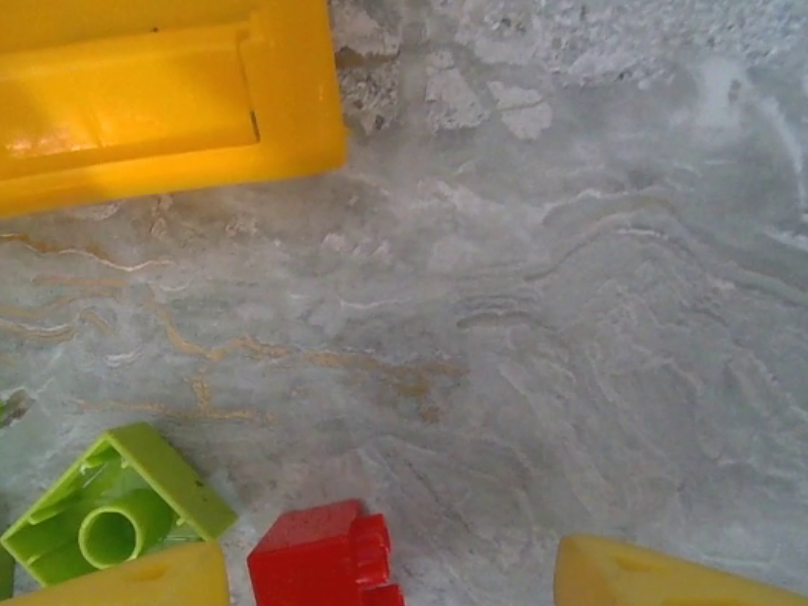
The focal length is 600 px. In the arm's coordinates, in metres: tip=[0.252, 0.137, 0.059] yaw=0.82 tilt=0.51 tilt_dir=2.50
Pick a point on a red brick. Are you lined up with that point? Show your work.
Red brick: pixel (327, 602)
Where the gripper would land: (403, 506)
Offset right in the picture ≈ -0.014 m
Offset up in the picture ≈ -0.012 m
Picture right, in the arm's axes = (cos(yaw), sin(yaw)) = (cos(0.82), sin(0.82)) = (0.682, 0.731)
Picture up, in the arm's axes = (-sin(yaw), cos(yaw)) = (-0.731, 0.682)
Move = offset right × picture right + offset up × picture up = -0.014 × (0.682, 0.731) + (-0.012) × (-0.731, 0.682) = (-0.001, -0.018) m
New position = tip + move = (0.252, 0.137) + (-0.001, -0.018) = (0.251, 0.119) m
Length of the move = √((-0.001)² + (-0.018)²) = 0.018 m
Lined up (within 0.02 m)? 0.018 < 0.02, so yes
